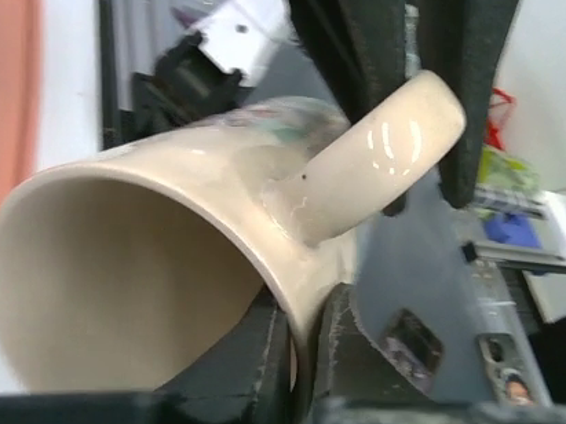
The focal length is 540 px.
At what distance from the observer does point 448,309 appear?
2.351 ft

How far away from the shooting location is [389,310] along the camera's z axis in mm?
650

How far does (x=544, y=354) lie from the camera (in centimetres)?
102.0

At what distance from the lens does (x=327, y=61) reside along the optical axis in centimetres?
16.9

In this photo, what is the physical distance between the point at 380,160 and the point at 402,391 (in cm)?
5.3

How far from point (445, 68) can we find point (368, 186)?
4.6 cm

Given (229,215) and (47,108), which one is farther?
(47,108)

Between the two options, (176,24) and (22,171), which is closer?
(22,171)

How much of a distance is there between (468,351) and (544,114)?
2.033 m

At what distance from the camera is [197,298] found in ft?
0.615

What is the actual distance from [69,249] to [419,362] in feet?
1.772

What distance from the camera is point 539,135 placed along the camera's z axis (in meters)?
2.395

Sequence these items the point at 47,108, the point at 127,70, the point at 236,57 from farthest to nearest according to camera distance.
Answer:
the point at 127,70, the point at 47,108, the point at 236,57

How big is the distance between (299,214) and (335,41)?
0.063 meters

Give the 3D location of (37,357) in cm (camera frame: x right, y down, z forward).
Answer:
(-6.6, 3.9, 14.9)

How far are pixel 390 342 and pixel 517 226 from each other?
0.454 meters

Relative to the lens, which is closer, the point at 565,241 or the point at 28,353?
the point at 28,353

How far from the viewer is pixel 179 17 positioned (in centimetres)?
73.2

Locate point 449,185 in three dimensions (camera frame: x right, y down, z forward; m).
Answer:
(0.047, -0.008, 0.150)

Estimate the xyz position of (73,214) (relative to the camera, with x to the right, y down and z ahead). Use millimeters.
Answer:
(-56, 1, 150)

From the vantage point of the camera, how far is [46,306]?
0.153 metres

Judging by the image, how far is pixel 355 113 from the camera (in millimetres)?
163

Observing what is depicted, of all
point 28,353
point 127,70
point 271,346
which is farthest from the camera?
point 127,70
